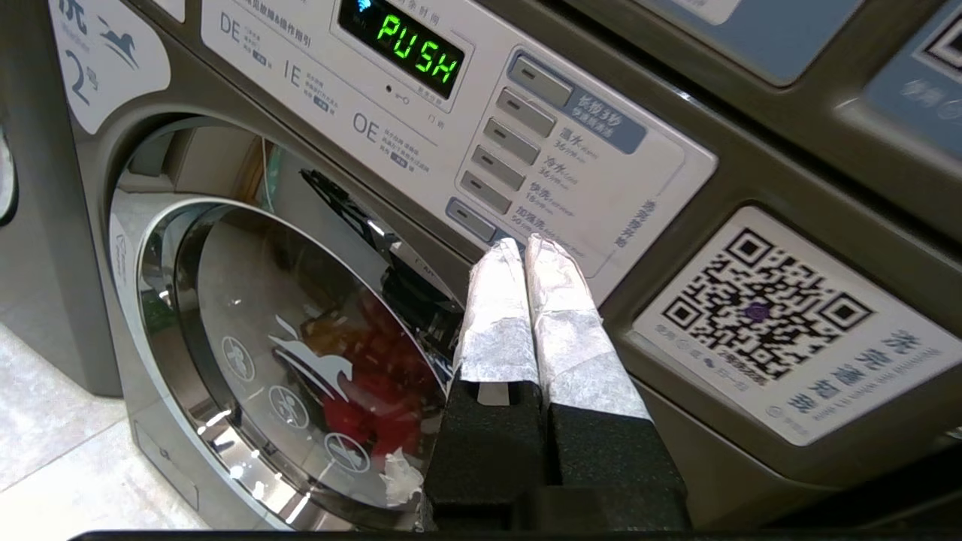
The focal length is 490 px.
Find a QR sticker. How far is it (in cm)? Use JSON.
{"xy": [782, 322], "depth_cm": 20.8}
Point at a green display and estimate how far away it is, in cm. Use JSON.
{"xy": [409, 49], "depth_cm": 22.2}
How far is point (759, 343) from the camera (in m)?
0.217
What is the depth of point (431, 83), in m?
0.226
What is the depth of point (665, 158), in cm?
19.4
